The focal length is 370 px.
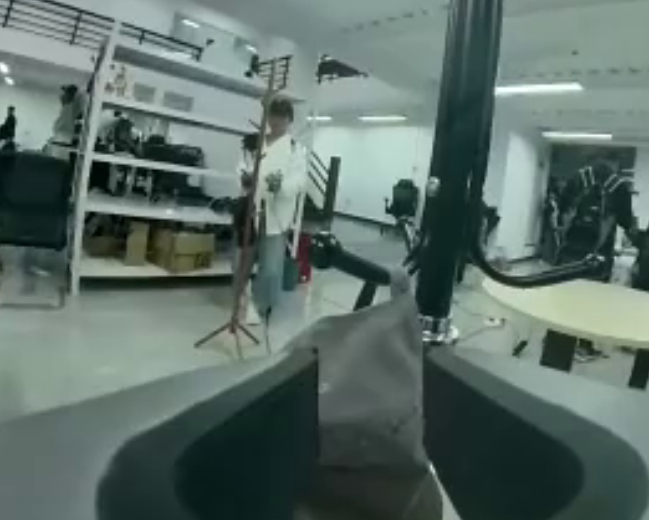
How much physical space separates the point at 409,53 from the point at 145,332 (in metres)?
4.075

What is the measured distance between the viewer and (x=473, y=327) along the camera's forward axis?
318.8cm

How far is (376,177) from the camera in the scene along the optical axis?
572.3 centimetres

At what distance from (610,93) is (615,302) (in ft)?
13.972

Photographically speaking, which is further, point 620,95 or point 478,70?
point 620,95

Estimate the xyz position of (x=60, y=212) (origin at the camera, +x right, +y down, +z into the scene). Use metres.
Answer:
(-1.701, -0.231, 2.200)

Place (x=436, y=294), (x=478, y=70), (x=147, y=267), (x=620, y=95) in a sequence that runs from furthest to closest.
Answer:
(x=620, y=95) > (x=147, y=267) > (x=436, y=294) > (x=478, y=70)

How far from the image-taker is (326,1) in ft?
10.269

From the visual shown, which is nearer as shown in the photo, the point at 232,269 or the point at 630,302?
the point at 630,302

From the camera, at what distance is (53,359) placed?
179.3 cm

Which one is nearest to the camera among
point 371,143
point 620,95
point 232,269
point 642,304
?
point 642,304

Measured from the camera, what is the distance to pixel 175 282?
326.2 cm

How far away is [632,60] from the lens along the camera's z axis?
285.9 centimetres

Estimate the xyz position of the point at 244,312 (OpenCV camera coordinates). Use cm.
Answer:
(-59.6, 39.9, 287.5)

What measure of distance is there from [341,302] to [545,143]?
14.040 feet

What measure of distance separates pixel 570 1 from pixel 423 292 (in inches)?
125.47

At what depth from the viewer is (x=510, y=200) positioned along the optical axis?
513.6 centimetres

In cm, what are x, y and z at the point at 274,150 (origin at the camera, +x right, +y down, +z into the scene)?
(-37.4, -78.4, 264.2)

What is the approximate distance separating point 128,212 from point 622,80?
5.322 m

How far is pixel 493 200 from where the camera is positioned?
517.7 cm

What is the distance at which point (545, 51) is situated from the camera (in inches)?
127.11

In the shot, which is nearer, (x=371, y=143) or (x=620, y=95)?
(x=620, y=95)

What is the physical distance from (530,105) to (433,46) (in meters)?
2.146
